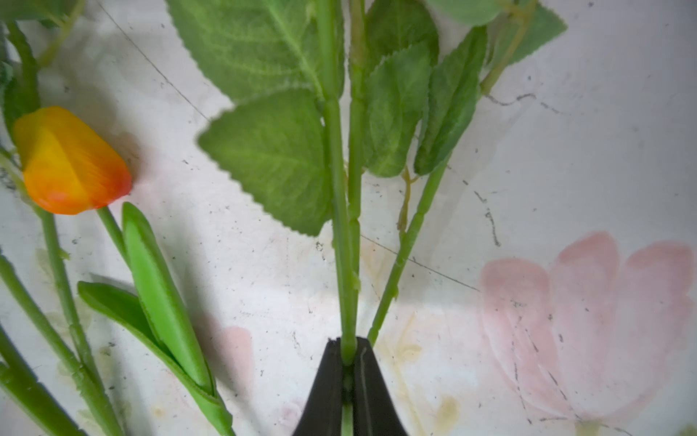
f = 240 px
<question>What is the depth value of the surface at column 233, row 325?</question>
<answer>14.2 cm.</answer>
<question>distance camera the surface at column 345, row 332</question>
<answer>8.4 cm.</answer>
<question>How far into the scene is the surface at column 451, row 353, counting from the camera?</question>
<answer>13.5 cm.</answer>
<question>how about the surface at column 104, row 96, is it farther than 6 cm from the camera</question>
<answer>Yes.</answer>
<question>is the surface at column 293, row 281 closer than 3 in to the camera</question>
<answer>No.</answer>
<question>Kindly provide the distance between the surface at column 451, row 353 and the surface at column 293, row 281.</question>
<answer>9.5 cm.</answer>
